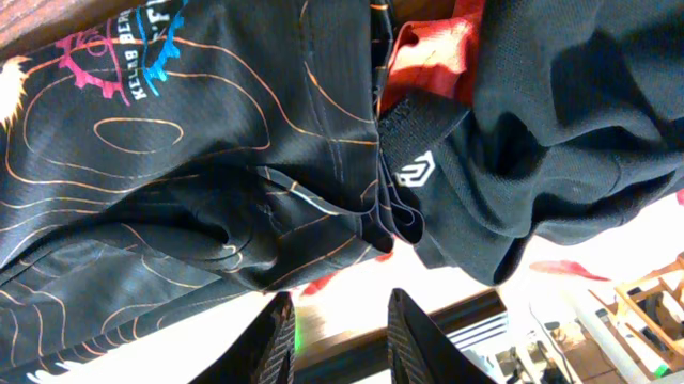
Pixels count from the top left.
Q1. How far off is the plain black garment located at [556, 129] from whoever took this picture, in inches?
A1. Roughly 4.9 inches

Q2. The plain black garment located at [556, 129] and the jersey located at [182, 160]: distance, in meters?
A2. Roughly 0.136 meters

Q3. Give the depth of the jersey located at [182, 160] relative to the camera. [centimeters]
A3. Roughly 12.6 centimeters

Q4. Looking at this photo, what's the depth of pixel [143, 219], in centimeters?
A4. Roughly 13.9 centimeters

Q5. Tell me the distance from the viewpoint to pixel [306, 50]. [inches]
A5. Roughly 3.9 inches

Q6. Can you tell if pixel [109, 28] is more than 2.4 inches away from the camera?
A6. Yep

